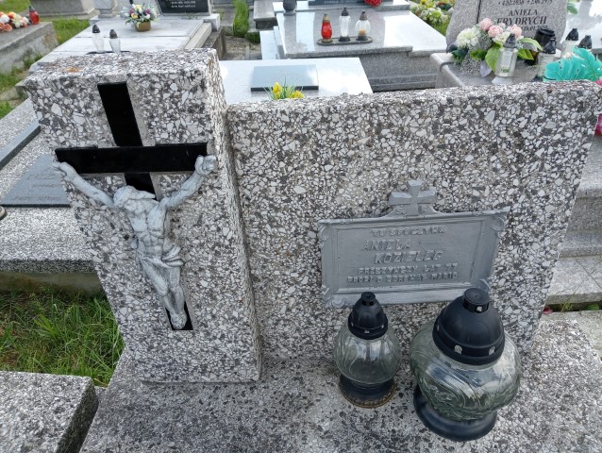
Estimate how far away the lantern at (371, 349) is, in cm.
102.1
